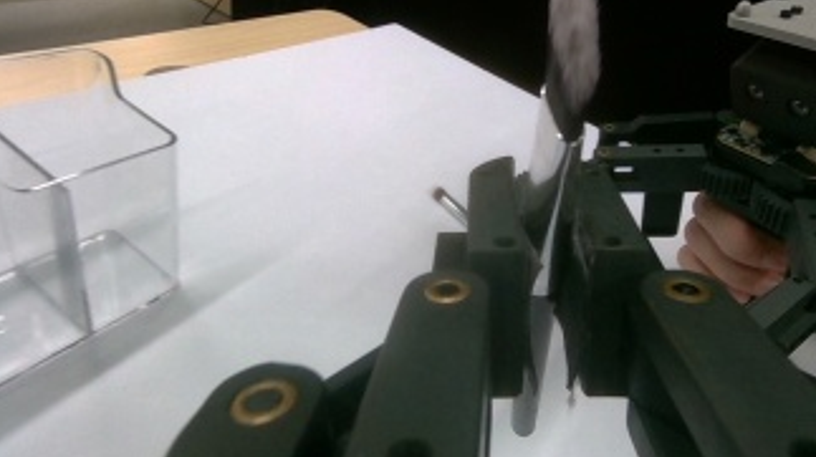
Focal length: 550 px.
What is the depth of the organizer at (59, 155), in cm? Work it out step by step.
True size ~ 12.2 cm
Edge pixels: (61, 51), (61, 352)
Size in the image = 352 - 51 = 301 px
Distance from the camera = focal length * true size / size in the image = 550 * 12.2 / 301 = 22.3 cm
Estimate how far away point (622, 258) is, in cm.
7.5
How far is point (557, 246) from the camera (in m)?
0.087
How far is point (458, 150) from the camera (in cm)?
43.7
